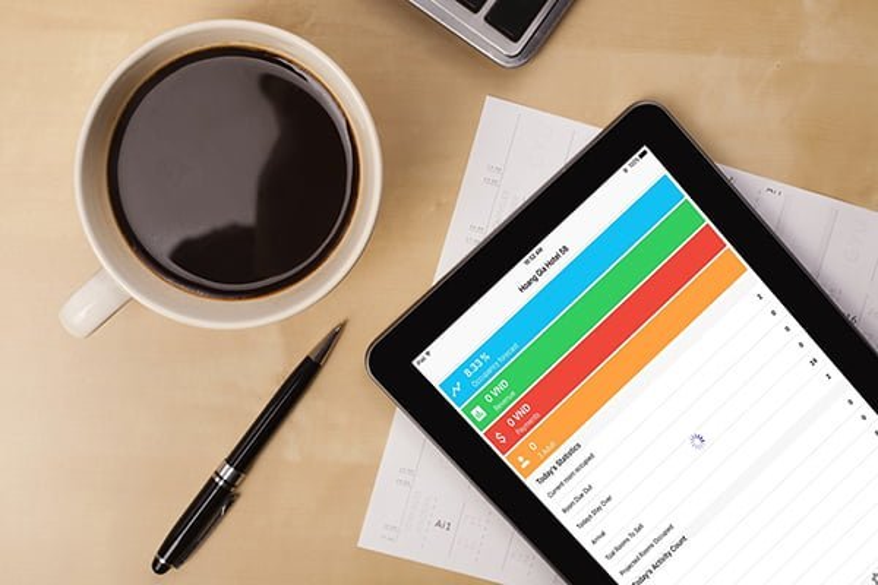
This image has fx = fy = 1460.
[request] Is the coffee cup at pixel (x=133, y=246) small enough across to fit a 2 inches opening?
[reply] no
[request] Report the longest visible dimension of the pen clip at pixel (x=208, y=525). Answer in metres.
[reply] Roughly 0.040 metres at its longest.
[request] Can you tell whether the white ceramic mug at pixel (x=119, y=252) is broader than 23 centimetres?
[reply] no
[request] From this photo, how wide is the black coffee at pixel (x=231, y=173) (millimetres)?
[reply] The black coffee at pixel (x=231, y=173): about 99 millimetres.
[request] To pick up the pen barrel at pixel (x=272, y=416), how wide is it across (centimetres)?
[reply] roughly 0.9 centimetres
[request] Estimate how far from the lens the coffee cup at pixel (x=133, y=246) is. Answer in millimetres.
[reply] I'd estimate 573 millimetres.
